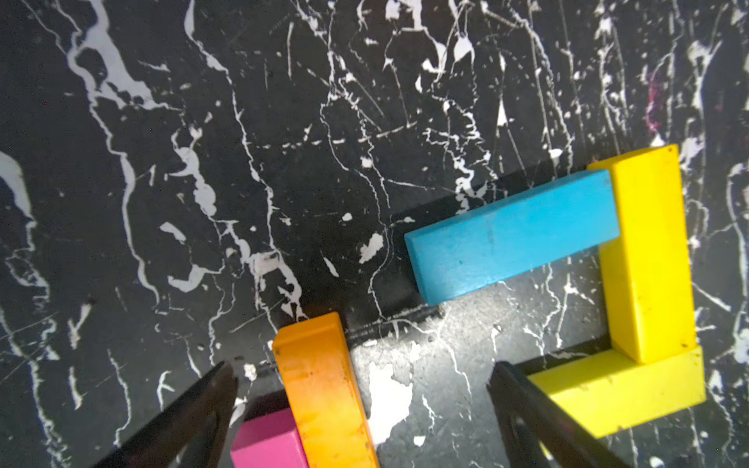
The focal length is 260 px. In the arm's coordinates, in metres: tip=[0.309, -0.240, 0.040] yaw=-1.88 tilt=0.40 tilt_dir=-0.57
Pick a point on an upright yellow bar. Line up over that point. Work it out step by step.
Upright yellow bar: pixel (648, 250)
Going straight down, the gripper lands at: (360, 338)
Offset right in the image ≈ 0.125 m
Offset up in the image ≈ 0.039 m
Image right, in the arm's axes = (cos(yaw), sin(yaw)) = (cos(-1.88), sin(-1.88)) = (-0.304, -0.953)
Image up, in the arm's axes = (-sin(yaw), cos(yaw)) = (0.953, -0.304)
Move = offset right × image right + offset up × image up = 0.125 × (-0.304, -0.953) + 0.039 × (0.953, -0.304) = (-0.001, -0.131) m
Target = tip + move = (0.309, -0.240) + (-0.001, -0.131) = (0.308, -0.371) m
Length of the move = √((-0.001)² + (-0.131)²) = 0.131 m
Lined up to begin with (within 0.02 m)? 0.131 ≥ 0.02, so no
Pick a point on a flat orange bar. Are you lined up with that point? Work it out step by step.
Flat orange bar: pixel (323, 388)
Going straight down, the gripper lands at: (360, 338)
Offset right in the image ≈ -0.017 m
Offset up in the image ≈ -0.014 m
Image right, in the arm's axes = (cos(yaw), sin(yaw)) = (cos(-1.88), sin(-1.88)) = (-0.304, -0.953)
Image up, in the arm's axes = (-sin(yaw), cos(yaw)) = (0.953, -0.304)
Move = offset right × image right + offset up × image up = -0.017 × (-0.304, -0.953) + (-0.014) × (0.953, -0.304) = (-0.008, 0.020) m
Target = tip + move = (0.309, -0.240) + (-0.008, 0.020) = (0.301, -0.220) m
Length of the move = √((-0.008)² + 0.020²) = 0.022 m
Lined up (within 0.02 m)? 0.022 ≥ 0.02, so no
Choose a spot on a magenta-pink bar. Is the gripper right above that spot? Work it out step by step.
Magenta-pink bar: pixel (267, 440)
Going straight down, the gripper lands at: (360, 338)
Offset right in the image ≈ -0.041 m
Offset up in the image ≈ -0.036 m
Image right, in the arm's axes = (cos(yaw), sin(yaw)) = (cos(-1.88), sin(-1.88)) = (-0.304, -0.953)
Image up, in the arm's axes = (-sin(yaw), cos(yaw)) = (0.953, -0.304)
Move = offset right × image right + offset up × image up = -0.041 × (-0.304, -0.953) + (-0.036) × (0.953, -0.304) = (-0.022, 0.050) m
Target = tip + move = (0.309, -0.240) + (-0.022, 0.050) = (0.287, -0.190) m
Length of the move = √((-0.022)² + 0.050²) = 0.055 m
Lined up (within 0.02 m)? 0.055 ≥ 0.02, so no
